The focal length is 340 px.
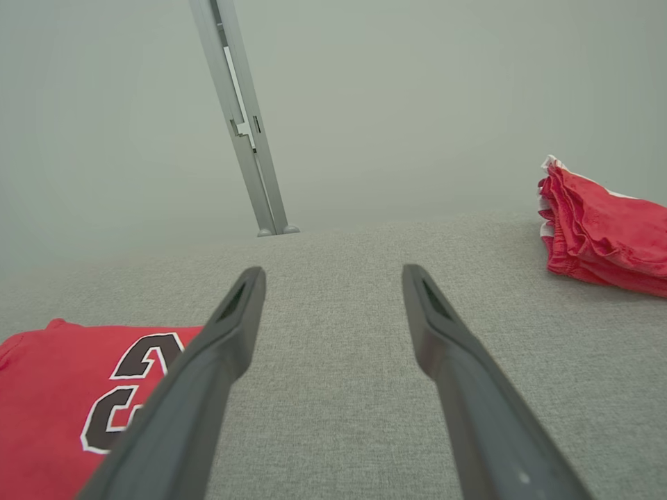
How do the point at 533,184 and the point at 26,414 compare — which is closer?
the point at 26,414

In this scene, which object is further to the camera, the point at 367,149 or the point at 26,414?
the point at 367,149

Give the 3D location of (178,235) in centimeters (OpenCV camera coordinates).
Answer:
(-39.5, -3.7, 87.0)

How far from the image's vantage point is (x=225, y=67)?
26.83 inches

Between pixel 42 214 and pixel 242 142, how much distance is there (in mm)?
583

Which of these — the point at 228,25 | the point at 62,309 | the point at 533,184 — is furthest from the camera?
the point at 533,184

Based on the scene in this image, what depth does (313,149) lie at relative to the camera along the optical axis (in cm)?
75.2

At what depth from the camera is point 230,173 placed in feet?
2.588

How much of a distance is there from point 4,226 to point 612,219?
4.159 feet

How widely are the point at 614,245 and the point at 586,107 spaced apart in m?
0.603

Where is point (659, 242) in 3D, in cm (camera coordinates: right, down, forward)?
(28.1, -0.7, 29.6)

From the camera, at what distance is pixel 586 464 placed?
18.0 cm

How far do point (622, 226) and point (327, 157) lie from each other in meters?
0.562

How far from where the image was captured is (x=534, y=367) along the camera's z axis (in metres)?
0.232

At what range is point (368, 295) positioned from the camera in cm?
32.4

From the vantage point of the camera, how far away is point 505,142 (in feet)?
2.387

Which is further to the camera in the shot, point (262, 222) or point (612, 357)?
point (262, 222)

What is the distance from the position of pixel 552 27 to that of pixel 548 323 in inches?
24.94

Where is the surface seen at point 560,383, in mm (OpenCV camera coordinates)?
(144, 85, 220)

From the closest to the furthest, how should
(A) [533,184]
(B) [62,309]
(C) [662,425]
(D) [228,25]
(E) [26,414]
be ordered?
1. (C) [662,425]
2. (E) [26,414]
3. (B) [62,309]
4. (D) [228,25]
5. (A) [533,184]

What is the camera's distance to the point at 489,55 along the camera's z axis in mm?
651

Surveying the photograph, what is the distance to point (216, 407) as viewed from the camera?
0.237 feet

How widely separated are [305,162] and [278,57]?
213 millimetres
